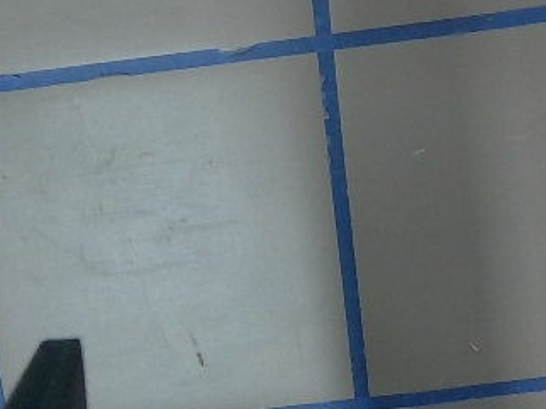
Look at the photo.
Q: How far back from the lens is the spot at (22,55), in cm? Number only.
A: 47.6
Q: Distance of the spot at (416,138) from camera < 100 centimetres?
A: yes
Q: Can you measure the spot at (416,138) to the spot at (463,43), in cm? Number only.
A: 6.4
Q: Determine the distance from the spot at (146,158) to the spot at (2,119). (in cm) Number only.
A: 9.2
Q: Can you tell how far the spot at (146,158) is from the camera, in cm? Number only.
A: 49.2
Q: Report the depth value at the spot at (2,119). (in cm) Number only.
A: 48.6
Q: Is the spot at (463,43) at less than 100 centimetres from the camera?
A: yes
